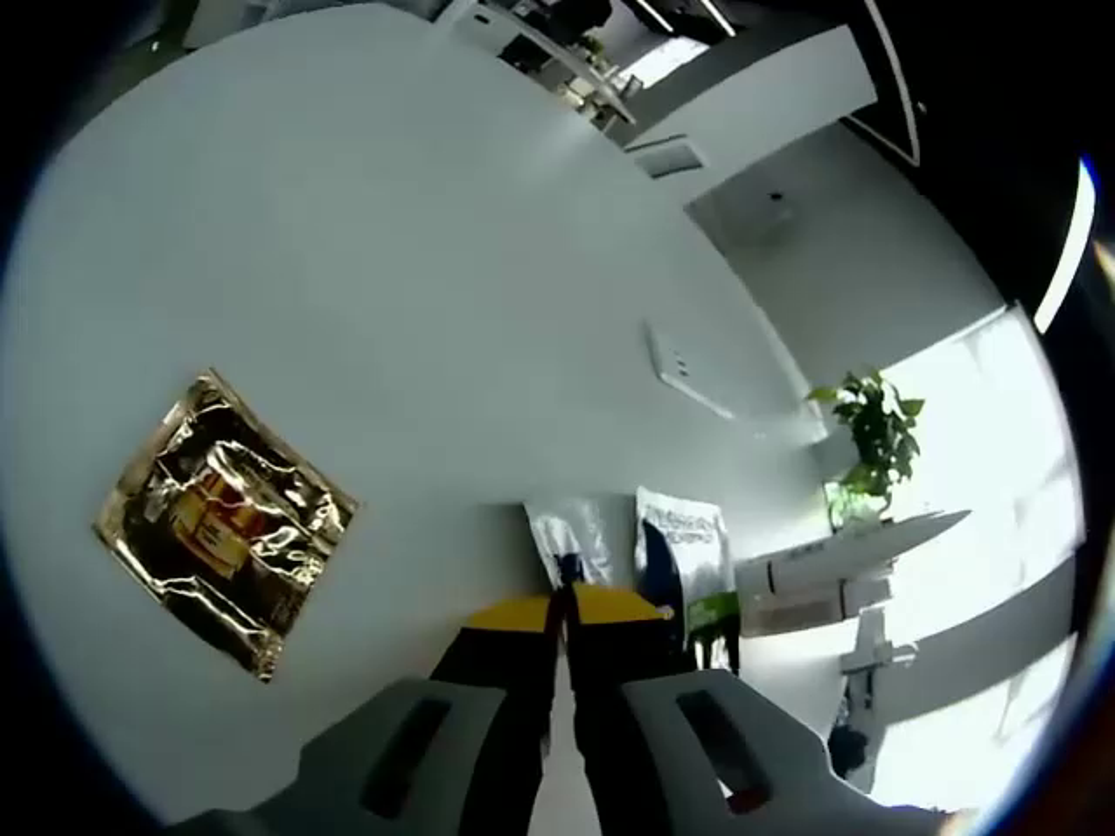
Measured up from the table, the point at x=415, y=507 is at 0.0 inches.
